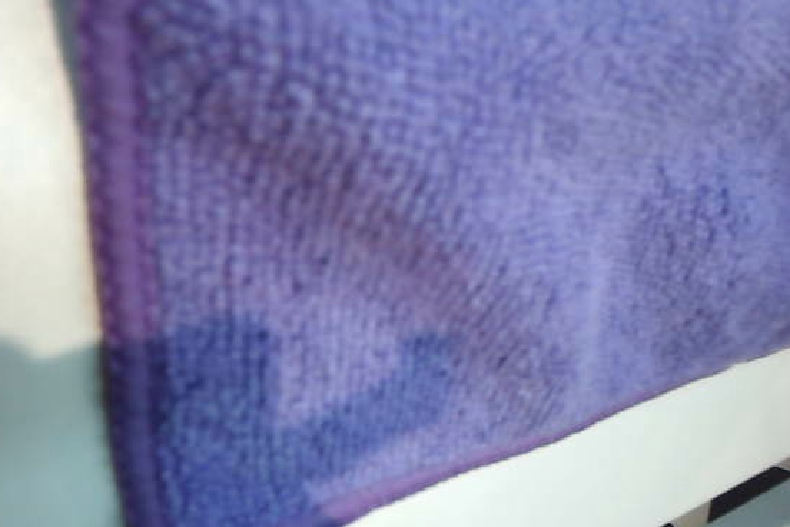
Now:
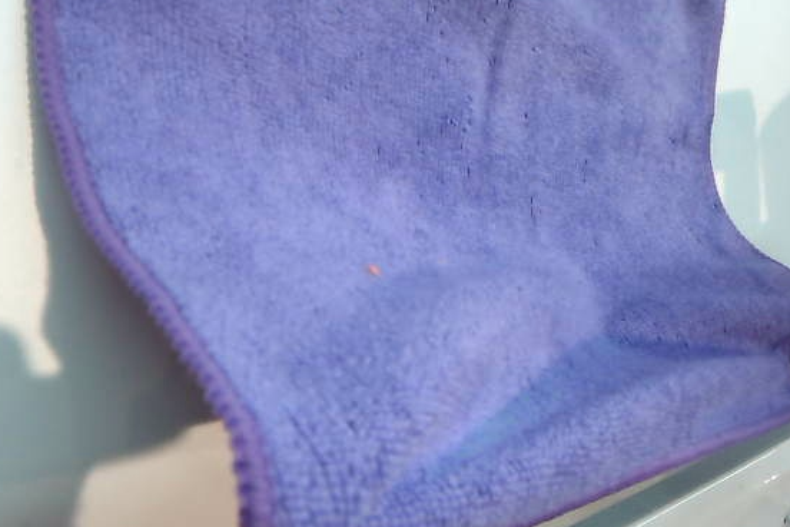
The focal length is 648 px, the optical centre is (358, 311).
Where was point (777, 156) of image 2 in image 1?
out of view
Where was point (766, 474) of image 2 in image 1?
out of view
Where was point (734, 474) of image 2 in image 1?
out of view
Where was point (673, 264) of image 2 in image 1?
out of view
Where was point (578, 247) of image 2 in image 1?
out of view
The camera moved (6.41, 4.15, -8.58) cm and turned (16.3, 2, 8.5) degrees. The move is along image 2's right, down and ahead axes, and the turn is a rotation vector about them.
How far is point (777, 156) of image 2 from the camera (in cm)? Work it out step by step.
Match in image 1: out of view, so can't triangulate
Estimated depth ≈ 37.0 cm
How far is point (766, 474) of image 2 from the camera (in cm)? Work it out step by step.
Match in image 1: out of view, so can't triangulate
Estimated depth ≈ 43.2 cm
